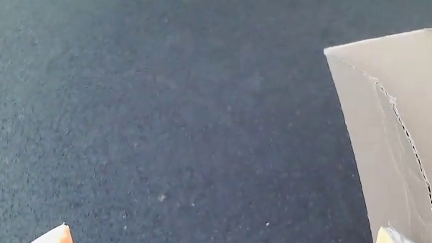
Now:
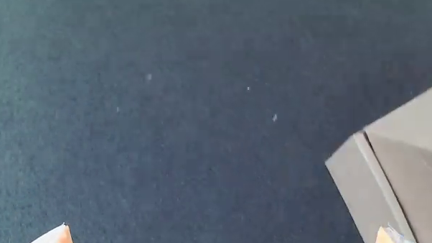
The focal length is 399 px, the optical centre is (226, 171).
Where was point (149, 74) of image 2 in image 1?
[161, 190]
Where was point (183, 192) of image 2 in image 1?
out of view
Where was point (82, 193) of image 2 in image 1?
out of view
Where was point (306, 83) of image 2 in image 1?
[330, 217]
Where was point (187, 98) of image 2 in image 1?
[200, 225]
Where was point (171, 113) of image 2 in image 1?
[182, 238]
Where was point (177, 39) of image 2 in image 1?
[194, 152]
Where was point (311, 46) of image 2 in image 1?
[341, 174]
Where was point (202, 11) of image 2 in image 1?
[225, 119]
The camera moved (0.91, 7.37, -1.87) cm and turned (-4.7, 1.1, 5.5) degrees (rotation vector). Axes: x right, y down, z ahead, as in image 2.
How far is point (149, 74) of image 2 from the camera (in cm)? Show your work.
Match in image 1: (161, 190)
Lens distortion: too large to triangulate
Depth ≈ 31.0 cm
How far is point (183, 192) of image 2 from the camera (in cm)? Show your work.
Match in image 1: out of view, so can't triangulate
Depth ≈ 29.5 cm
